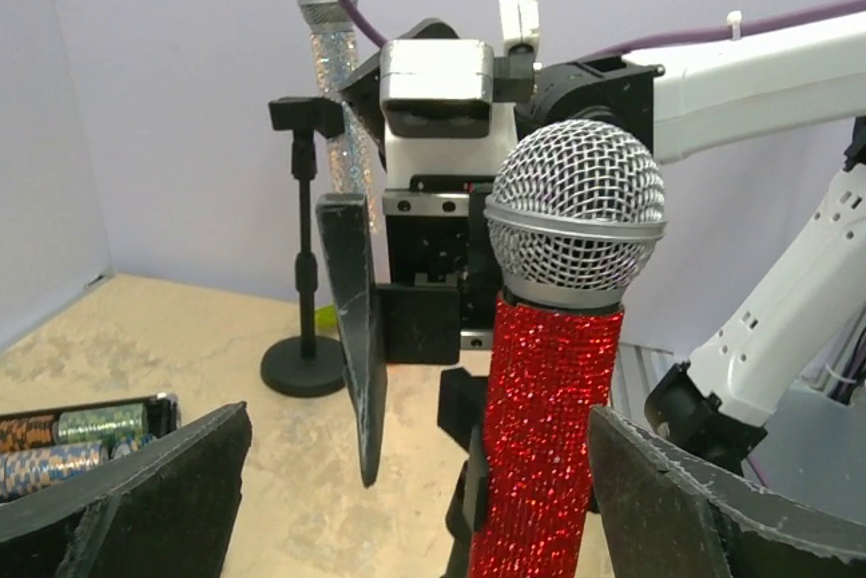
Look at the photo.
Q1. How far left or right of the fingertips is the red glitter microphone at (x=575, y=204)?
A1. right: 4.5 cm

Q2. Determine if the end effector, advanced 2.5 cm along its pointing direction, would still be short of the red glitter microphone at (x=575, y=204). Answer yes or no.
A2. yes

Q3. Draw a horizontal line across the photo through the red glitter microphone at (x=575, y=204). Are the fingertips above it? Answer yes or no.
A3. no

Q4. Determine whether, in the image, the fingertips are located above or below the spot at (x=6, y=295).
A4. below

